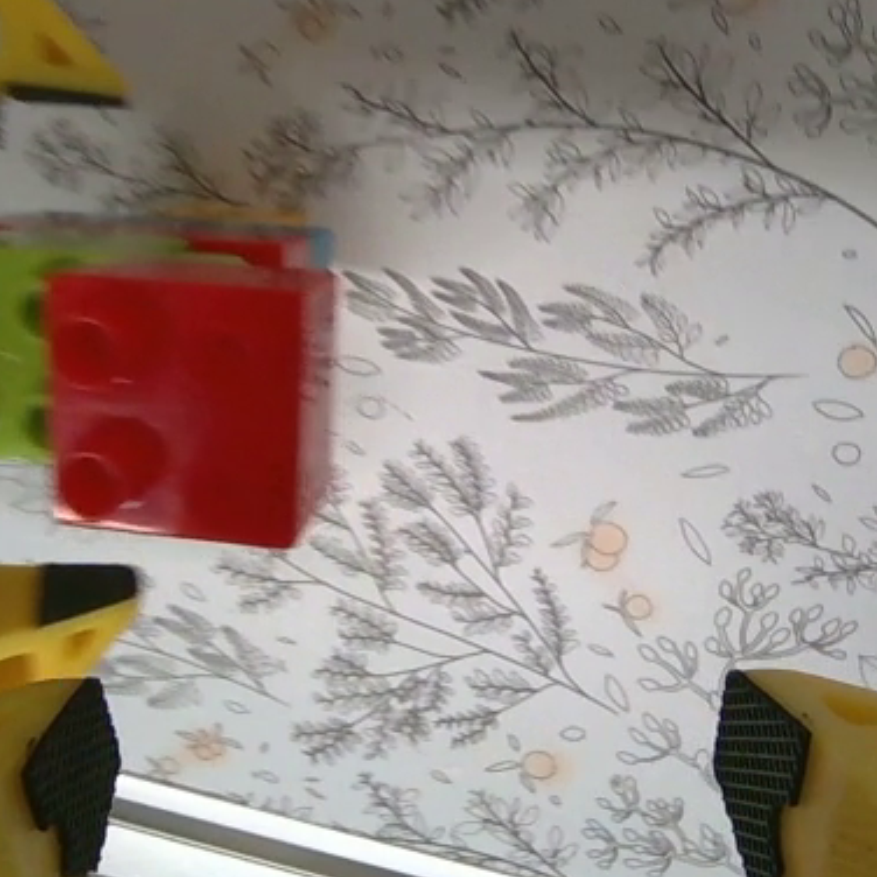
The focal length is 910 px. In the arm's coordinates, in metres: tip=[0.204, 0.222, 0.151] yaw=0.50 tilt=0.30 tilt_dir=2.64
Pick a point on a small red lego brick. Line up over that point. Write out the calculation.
Small red lego brick: at (190, 365)
Going straight down, the gripper lands at: (499, 407)
Gap right in the picture ~ -0.028 m
Gap up in the picture ~ 0.035 m
Picture right, in the arm's axes = (cos(yaw), sin(yaw)) = (cos(0.50), sin(0.50)) = (0.878, 0.479)
Picture up, in the arm's axes = (-sin(yaw), cos(yaw)) = (-0.479, 0.878)
Move = gap right * picture right + gap up * picture up = -0.028 * (0.878, 0.479) + 0.035 * (-0.479, 0.878) = (-0.041, 0.017) m
New position = tip + move = (0.204, 0.222) + (-0.041, 0.017) = (0.163, 0.239) m
Length of the move = sqrt((-0.041)**2 + 0.017**2) = 0.044 m
Lined up before moving (within 0.02 m)? 0.044 >= 0.02, so no
